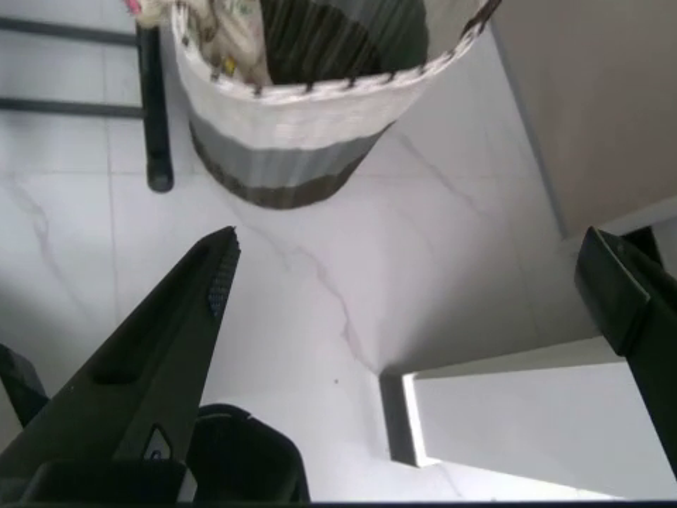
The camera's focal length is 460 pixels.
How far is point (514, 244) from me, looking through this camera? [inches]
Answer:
41.4 inches
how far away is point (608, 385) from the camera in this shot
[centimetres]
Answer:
40.7 centimetres
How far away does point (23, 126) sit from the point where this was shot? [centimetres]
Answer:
74.2 centimetres
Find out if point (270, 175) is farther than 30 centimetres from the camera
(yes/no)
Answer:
Yes
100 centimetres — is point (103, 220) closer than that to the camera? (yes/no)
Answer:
Yes
